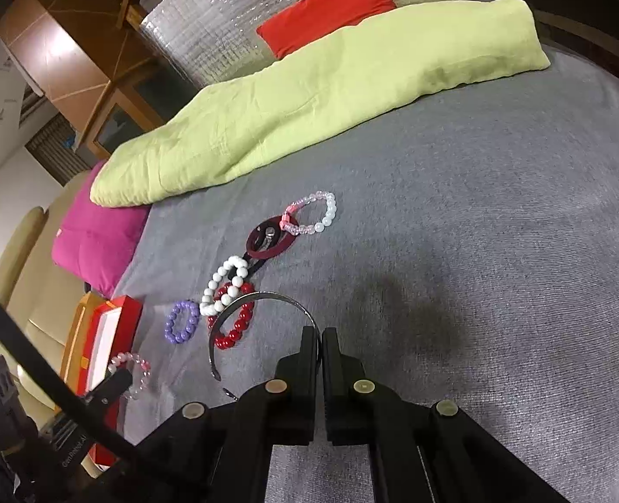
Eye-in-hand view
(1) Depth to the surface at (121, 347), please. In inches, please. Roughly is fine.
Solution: 11
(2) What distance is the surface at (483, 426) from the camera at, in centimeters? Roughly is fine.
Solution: 8
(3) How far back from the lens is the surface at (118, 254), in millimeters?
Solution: 499
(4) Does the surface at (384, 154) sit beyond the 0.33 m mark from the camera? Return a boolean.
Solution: false
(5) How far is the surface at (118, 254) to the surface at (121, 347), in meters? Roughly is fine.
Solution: 0.30
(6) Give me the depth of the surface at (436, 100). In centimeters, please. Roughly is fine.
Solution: 25
